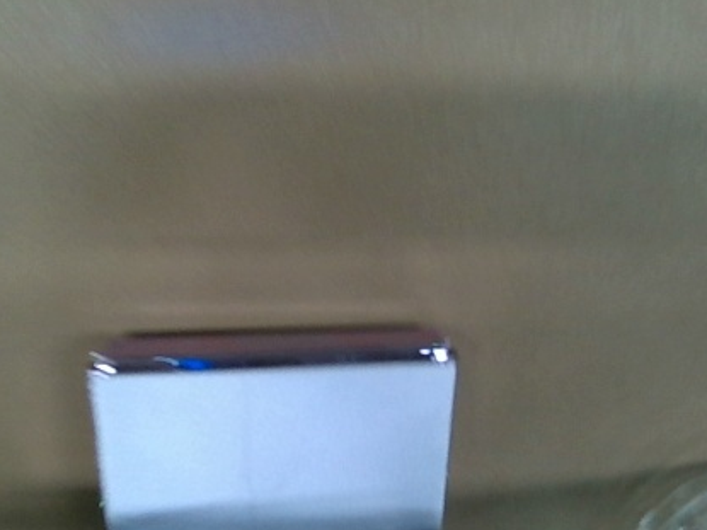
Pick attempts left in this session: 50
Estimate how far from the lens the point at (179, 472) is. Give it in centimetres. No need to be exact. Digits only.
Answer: 14
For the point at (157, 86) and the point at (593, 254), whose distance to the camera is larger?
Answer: point at (593, 254)
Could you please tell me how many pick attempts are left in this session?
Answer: There are 50 pick attempts left.
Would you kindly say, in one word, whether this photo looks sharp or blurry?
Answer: Blurry
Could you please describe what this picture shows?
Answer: The picture shows a blurry view of a pale, flat-faced object with a shiny metallic edge against a plain brownish surface, with part of a clear-looking item in the bottom right corner.
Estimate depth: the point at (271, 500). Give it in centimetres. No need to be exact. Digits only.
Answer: 14
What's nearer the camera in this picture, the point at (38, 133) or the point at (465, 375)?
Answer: point at (38, 133)
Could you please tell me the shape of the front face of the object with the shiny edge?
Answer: Its visible face looks rectangular.
